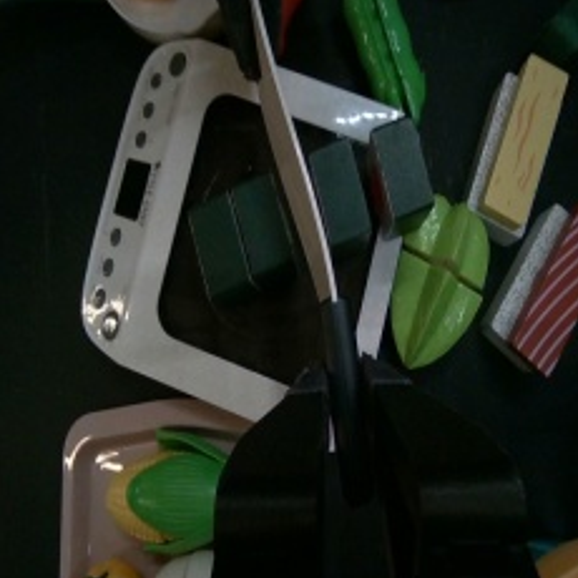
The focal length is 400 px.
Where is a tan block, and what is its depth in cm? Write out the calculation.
Position in the image: (518, 131)
Opposite edges: (480, 138), (545, 157)
Size in the image = √((545 − 480)² + (157 − 138)²) = 68 px
Real size ≈ 4.1 cm
Distance from the camera = focal length × real size / size in the image = 400 × 4.1 / 68 = 24.1 cm
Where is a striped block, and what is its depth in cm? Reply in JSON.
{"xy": [569, 270], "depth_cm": 24.0}
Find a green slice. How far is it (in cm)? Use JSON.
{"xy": [443, 275], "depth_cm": 23.3}
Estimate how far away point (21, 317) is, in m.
0.266
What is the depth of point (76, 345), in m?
0.264
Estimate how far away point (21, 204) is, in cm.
27.3
